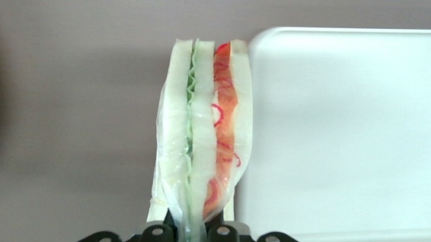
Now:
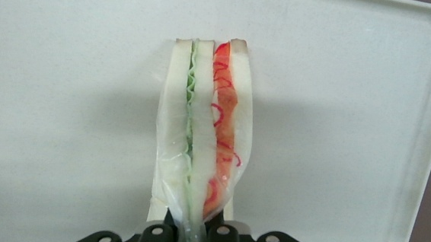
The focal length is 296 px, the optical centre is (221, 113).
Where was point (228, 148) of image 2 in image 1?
moved
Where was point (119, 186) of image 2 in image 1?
[352, 172]
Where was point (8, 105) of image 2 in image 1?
[294, 130]
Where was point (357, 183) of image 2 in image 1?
out of view
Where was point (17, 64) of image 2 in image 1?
[301, 105]
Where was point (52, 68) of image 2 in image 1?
[320, 105]
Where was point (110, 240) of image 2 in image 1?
on the gripper
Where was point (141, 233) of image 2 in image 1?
on the gripper
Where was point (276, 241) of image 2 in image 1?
on the gripper
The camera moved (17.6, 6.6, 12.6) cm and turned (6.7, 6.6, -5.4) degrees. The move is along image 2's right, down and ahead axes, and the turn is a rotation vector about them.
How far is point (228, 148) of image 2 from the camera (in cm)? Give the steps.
Same point in image 1: it moved, so can't triangulate
Estimated depth ≈ 13.9 cm
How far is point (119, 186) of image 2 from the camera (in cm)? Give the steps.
Same point in image 1: (352, 172)
Lens distortion: small
Without the rotation = (352, 172) rotated by (-6.7, -6.6, 5.4) degrees = (309, 216)
Shift in x = 309 − 119 = 190 px
Pixels from centre = 309 − 221 = 88 px
Depth = (focal length × move right − pixels from centre × move ahead) ÷ shift = (296 × 17.6 − 88 × 12.6) ÷ 190 = (5209.6 − 1108.8) ÷ 190 = 4100.8 ÷ 190 = 21.6 cm
